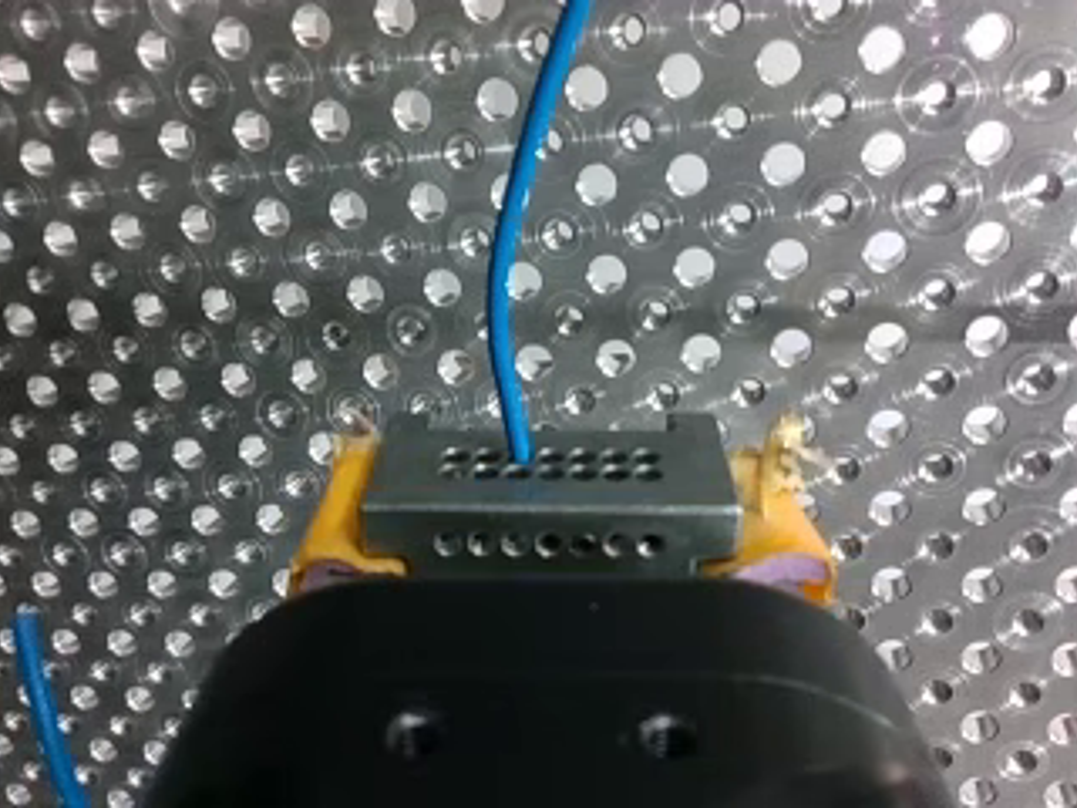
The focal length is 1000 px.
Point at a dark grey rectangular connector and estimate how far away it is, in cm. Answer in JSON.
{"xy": [620, 506], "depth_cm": 11.5}
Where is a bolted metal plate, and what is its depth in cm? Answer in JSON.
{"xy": [876, 193], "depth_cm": 21.1}
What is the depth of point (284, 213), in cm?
24.5
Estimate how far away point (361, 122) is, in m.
0.23
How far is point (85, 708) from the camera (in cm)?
31.9
